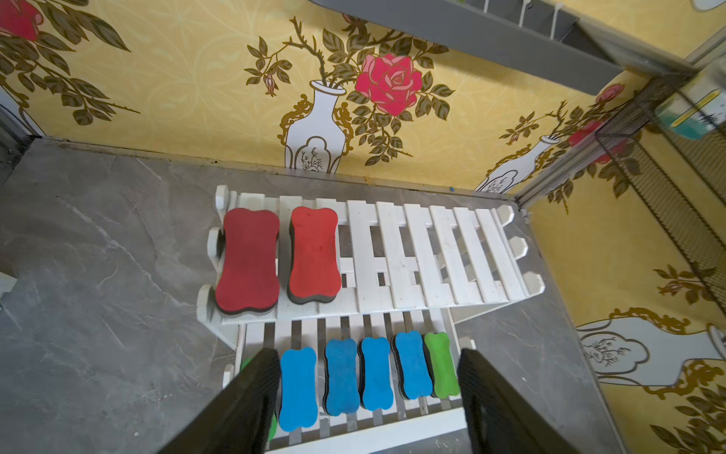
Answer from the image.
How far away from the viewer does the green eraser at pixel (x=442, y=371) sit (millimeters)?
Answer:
About 323 mm.
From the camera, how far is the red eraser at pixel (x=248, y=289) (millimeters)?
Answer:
About 169 mm.
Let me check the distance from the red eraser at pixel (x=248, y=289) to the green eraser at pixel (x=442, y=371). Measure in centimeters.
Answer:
About 27.2 cm.
